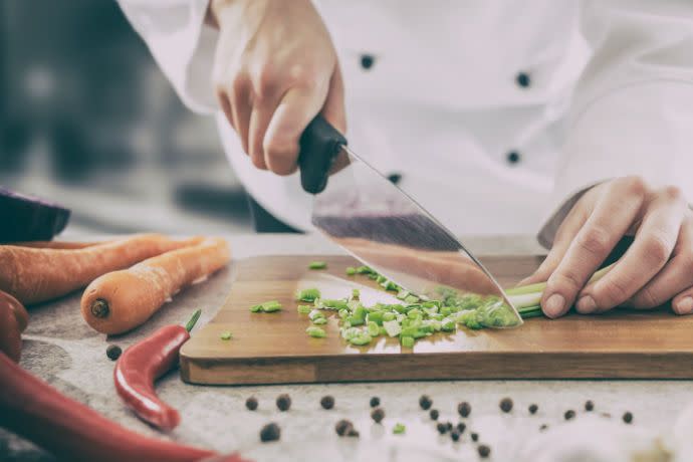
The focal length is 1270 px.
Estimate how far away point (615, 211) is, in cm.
95.1
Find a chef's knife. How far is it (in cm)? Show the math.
Pixel: (391, 227)
Opposite edges: (300, 151), (515, 325)
Span in pixels = sqrt((515 - 300)^2 + (325 - 151)^2) = 277 px
Real span ≈ 21.3 cm
Distance from the camera = focal length * real span / span in pixels = 1270 * 21.3 / 277 = 97.7 cm
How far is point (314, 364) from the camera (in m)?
0.85
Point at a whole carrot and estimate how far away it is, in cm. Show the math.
Pixel: (149, 285)
Opposite edges: (84, 318), (228, 244)
Span in pixels = sqrt((228 - 84)^2 + (318 - 244)^2) = 162 px
Real span ≈ 12.3 cm
Distance from the camera = focal length * real span / span in pixels = 1270 * 12.3 / 162 = 96.4 cm
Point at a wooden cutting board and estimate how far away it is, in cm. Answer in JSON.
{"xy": [522, 349], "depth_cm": 86.1}
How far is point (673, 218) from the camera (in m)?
0.94
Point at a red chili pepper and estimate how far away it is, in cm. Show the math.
Pixel: (151, 370)
Opposite edges: (139, 417), (167, 325)
Span in pixels = sqrt((167 - 139)^2 + (417 - 325)^2) = 96 px
Real span ≈ 6.3 cm
Distance from the camera = focal length * real span / span in pixels = 1270 * 6.3 / 96 = 83.3 cm
